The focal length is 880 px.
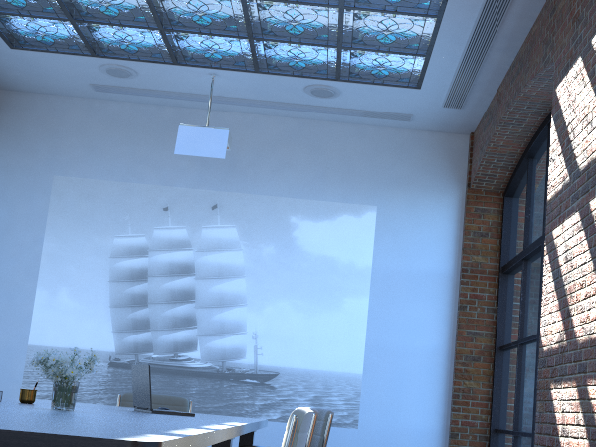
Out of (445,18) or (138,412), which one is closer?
(138,412)

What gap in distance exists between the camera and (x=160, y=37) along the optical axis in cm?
796

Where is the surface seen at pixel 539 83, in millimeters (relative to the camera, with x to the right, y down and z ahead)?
(1874, -1088, 6767)

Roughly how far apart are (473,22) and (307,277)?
346cm

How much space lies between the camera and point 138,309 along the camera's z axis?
30.5 ft

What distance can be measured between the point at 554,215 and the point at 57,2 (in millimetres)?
4482

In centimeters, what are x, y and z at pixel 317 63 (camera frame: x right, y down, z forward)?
(19, -146, 812)

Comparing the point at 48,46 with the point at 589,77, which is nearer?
the point at 589,77

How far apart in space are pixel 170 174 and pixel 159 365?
2.03 meters

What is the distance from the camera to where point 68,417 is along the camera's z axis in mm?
3337

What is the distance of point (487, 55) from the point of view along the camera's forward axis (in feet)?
24.5

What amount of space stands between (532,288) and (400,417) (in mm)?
2087

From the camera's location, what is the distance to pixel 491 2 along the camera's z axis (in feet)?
23.6

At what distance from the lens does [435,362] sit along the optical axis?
29.8ft

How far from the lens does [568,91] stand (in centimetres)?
536

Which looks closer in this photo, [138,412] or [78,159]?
[138,412]

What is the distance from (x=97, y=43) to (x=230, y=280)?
2719 mm

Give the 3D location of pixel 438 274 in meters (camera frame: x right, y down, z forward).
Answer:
(1.49, 0.54, 9.28)

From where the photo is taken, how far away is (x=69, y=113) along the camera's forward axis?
9.75 meters

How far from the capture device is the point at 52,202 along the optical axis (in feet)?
31.3

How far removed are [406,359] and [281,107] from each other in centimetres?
295

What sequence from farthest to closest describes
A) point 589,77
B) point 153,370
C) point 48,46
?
point 153,370
point 48,46
point 589,77

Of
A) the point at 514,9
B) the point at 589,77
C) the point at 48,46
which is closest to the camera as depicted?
the point at 589,77
